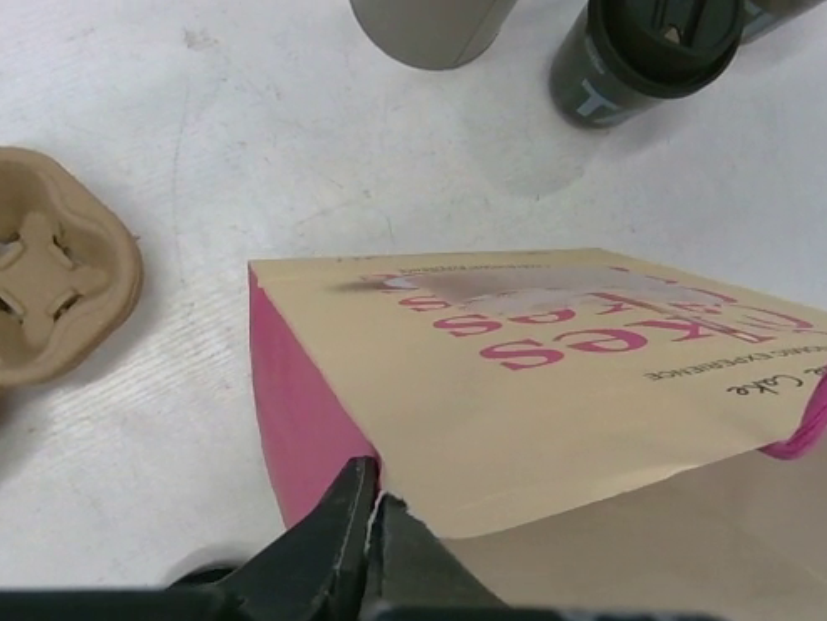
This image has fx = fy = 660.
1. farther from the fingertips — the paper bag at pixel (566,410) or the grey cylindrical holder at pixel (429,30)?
the grey cylindrical holder
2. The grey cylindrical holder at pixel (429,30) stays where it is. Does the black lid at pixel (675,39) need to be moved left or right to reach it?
left
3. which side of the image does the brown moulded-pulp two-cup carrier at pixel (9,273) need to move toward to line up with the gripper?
right
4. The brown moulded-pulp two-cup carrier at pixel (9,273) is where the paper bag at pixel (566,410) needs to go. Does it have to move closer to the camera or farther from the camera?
farther
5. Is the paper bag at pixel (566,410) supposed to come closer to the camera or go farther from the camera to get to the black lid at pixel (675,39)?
farther
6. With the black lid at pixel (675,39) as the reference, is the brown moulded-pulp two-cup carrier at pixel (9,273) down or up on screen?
down
